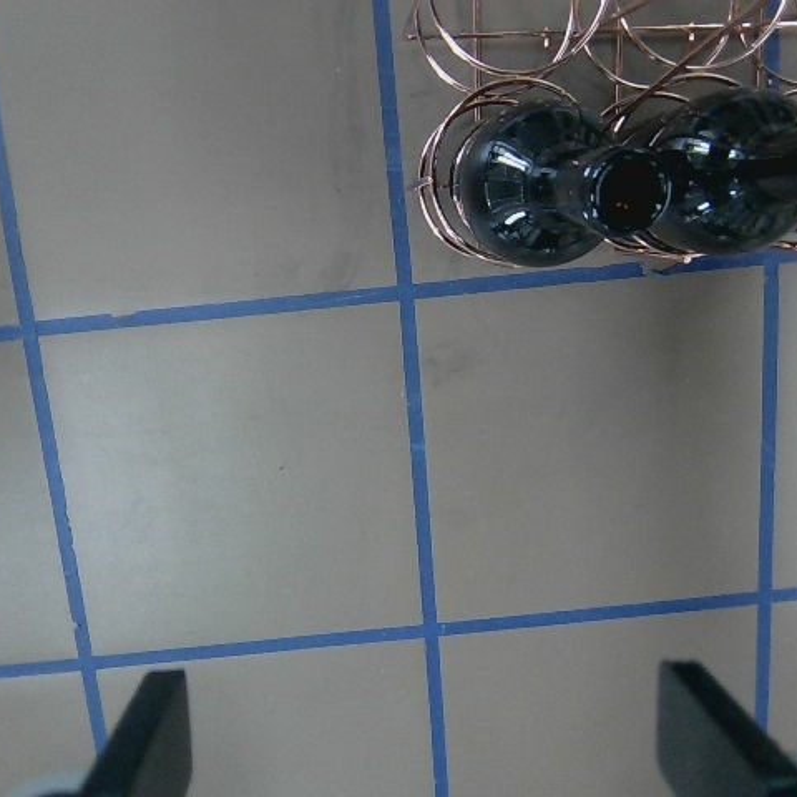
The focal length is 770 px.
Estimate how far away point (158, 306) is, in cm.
49.5
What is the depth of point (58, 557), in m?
0.53
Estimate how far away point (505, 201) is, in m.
0.32
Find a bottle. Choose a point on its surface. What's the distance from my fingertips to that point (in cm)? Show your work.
Where the fingertips would meet: pixel (417, 676), depth ≈ 16.0 cm
Bottle: pixel (543, 186), depth ≈ 30.3 cm
Forward = object depth - fingertip depth = 30.3 - 16.0 = 14.3 cm
Right of the fingertips ≈ 6.0 cm
Down from the fingertips ≈ -14.1 cm
Straight-line distance = √(forward² + right² + down²) = √(14.3² + 6.0² + (-14.1)²) = 21.0 cm
